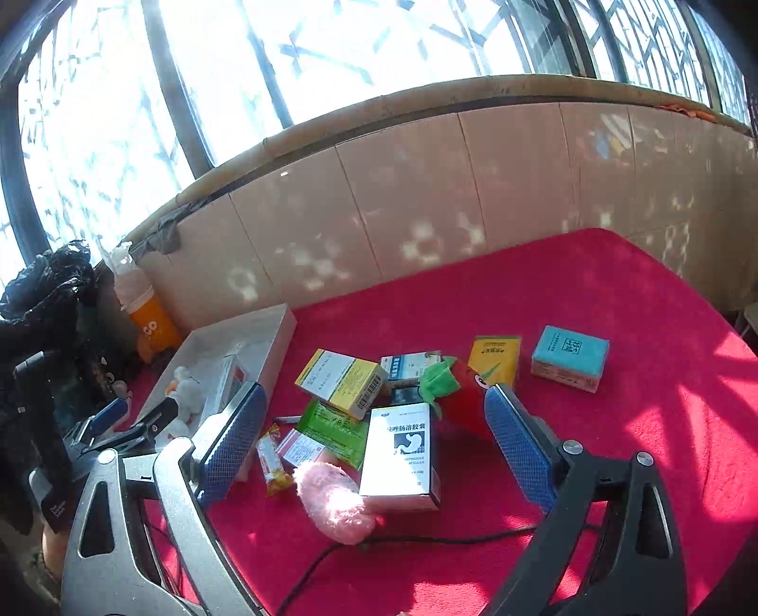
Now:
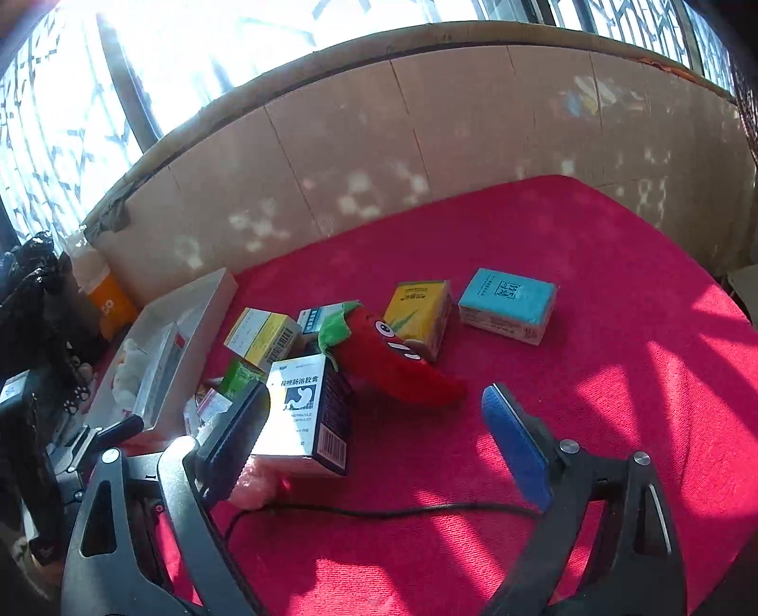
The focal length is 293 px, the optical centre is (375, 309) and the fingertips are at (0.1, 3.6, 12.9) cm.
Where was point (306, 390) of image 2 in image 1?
[415, 436]
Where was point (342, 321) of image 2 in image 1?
[450, 376]
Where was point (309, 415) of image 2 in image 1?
[421, 459]
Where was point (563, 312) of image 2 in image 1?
[613, 364]
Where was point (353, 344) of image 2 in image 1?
[458, 396]
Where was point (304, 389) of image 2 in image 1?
[413, 435]
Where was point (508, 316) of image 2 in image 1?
[573, 369]
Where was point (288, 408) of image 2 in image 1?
[399, 452]
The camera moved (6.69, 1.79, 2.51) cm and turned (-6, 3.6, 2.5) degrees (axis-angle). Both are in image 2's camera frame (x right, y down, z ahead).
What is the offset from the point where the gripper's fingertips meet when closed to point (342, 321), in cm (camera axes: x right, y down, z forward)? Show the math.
In image 1: (450, 376)
Lens distortion: small
Corrected for the turn = (450, 376) rotated by (6, -3.6, -2.5) degrees = (432, 341)
Disparity in x = 432 - 342 = 90 px
Pixels from centre = 432 - 375 = 57 px
Depth = (focal length × move right - pixels from centre × move ahead) / disparity = (293 × 6.69 - 57 × 2.51) / 90 = (1960.17 - 143.07) / 90 = 1817.1 / 90 = 20.2 cm
Right of the camera = (x - centre x) × depth / focal length = (342 - 375) × 20.2 / 293 = -2.3 cm
Down from the camera = (y - centre y) × depth / focal length = (321 - 309) × 20.2 / 293 = 0.8 cm
From the fingertips = (right, down, depth) - fingertips = (-2.3, 0.8, 20.2) - (0.1, 3.6, 12.9) = (-2.4, -2.8, 7.3) cm
Between the fingers? no
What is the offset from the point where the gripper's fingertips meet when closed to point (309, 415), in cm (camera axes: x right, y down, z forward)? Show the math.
In image 1: (421, 459)
Lens distortion: too large to triangulate
Depth ≈ 17.3 cm
Right of the camera ≈ -4.2 cm
Down from the camera ≈ 6.7 cm
From the fingertips = (right, down, depth) - fingertips = (-4.2, 6.7, 17.3) - (0.1, 3.6, 12.9) = (-4.3, 3.1, 4.4) cm
Between the fingers? no
